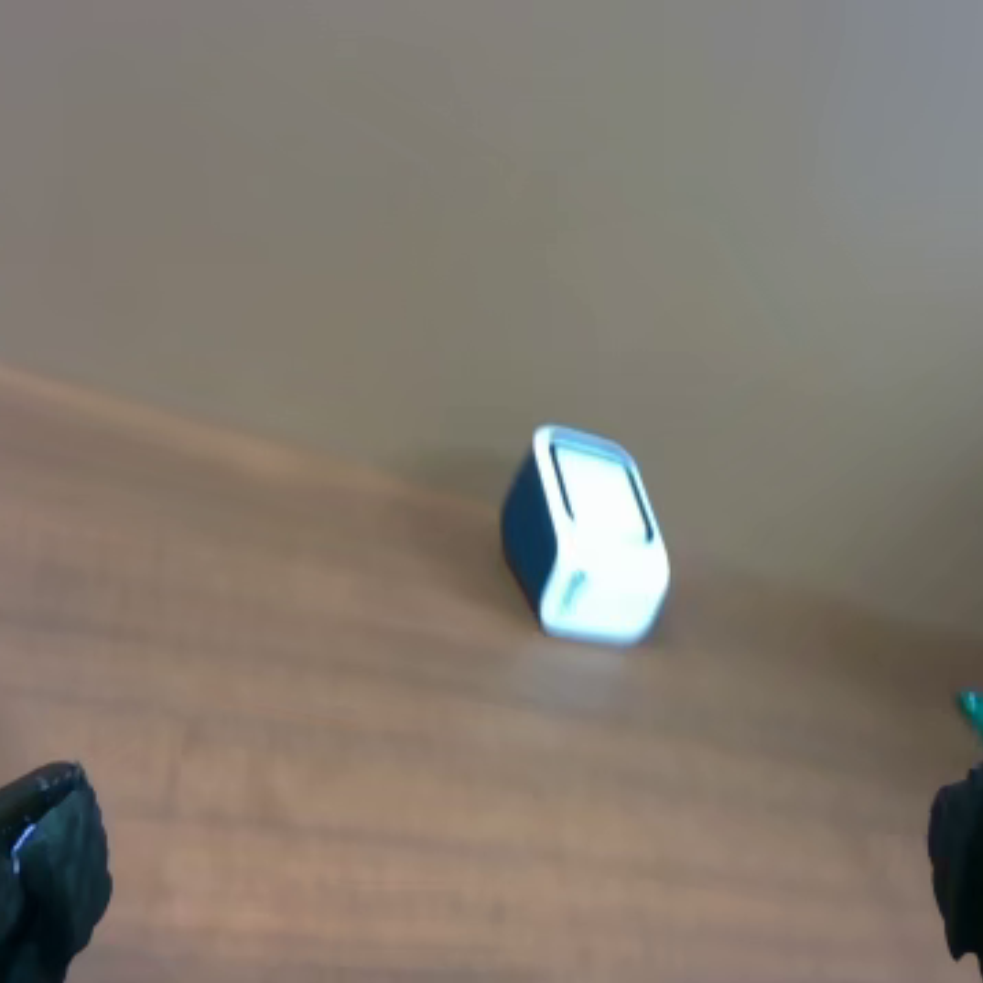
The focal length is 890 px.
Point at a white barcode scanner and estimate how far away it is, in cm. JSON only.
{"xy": [583, 547], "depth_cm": 55.1}
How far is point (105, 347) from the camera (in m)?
0.563
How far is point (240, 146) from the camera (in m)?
0.524
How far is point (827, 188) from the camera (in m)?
0.625
